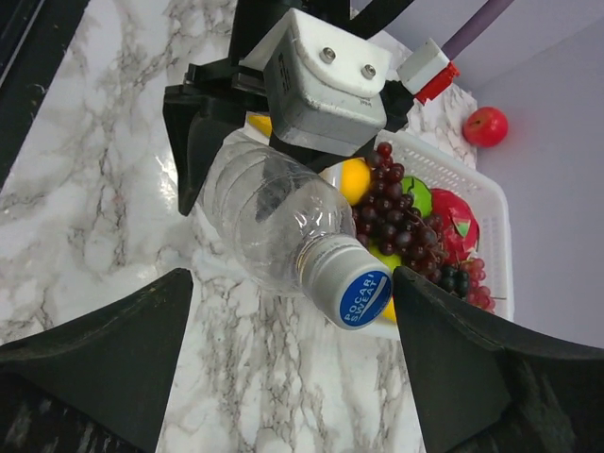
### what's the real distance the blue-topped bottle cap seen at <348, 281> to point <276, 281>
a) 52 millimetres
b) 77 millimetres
a

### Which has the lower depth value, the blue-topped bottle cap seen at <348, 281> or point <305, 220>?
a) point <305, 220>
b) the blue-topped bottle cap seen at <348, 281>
b

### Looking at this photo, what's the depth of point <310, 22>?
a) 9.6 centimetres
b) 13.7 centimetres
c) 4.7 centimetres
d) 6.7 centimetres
b

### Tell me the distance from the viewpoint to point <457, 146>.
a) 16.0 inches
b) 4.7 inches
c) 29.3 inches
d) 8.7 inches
c

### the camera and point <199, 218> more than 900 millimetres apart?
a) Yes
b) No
b

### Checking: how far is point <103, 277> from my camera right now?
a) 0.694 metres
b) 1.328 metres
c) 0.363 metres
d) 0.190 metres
c

